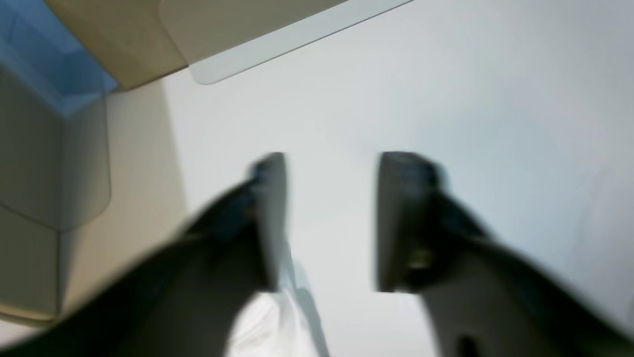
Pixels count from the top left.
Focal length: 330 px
The camera sees the point at column 350, row 103 at a depth of 0.43 metres.
The point at column 350, row 103 lies at a distance from the point at column 587, row 8 of about 0.36 metres.
The point at column 587, row 8 is at a depth of 0.43 metres.
The Euclidean distance from the point at column 3, row 205 to the point at column 343, row 234 measures 0.33 metres.
From the lens, the point at column 343, row 234 is about 0.33 metres away.
The estimated depth of the point at column 521, row 9 from the camera is 0.45 metres.
